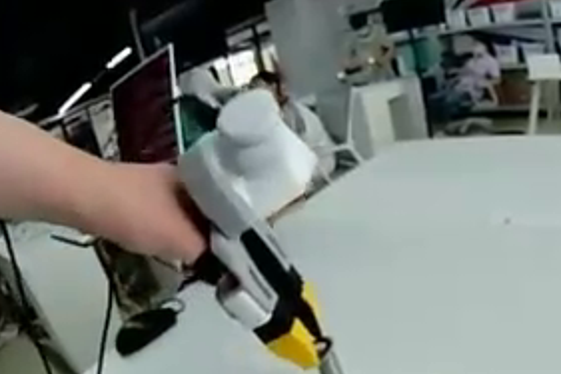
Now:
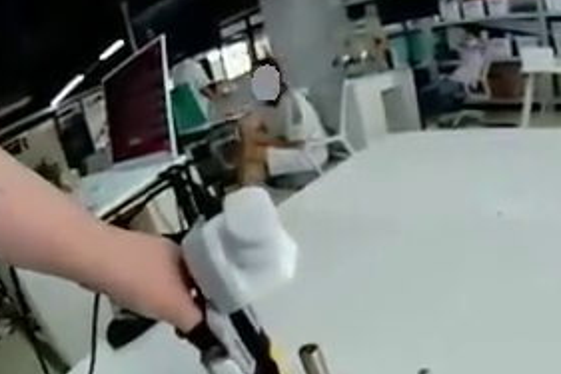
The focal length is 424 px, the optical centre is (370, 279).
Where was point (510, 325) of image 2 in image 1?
[518, 332]
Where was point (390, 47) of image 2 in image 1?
[397, 55]
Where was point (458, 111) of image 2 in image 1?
[465, 118]
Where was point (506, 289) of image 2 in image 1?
[514, 296]
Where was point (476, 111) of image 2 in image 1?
[483, 118]
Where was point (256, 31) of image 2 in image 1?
[263, 39]
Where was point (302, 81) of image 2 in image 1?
[309, 89]
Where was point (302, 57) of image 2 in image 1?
[308, 65]
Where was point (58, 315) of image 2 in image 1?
[67, 321]
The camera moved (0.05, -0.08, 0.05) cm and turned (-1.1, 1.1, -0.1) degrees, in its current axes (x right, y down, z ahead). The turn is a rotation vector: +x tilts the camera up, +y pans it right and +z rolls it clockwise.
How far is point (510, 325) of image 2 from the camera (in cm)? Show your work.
Match in image 1: (518, 332)
Lens distortion: too large to triangulate
Depth ≈ 42.3 cm
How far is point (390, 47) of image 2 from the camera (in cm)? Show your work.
Match in image 1: (397, 55)
Lens distortion: too large to triangulate
Depth ≈ 407.2 cm
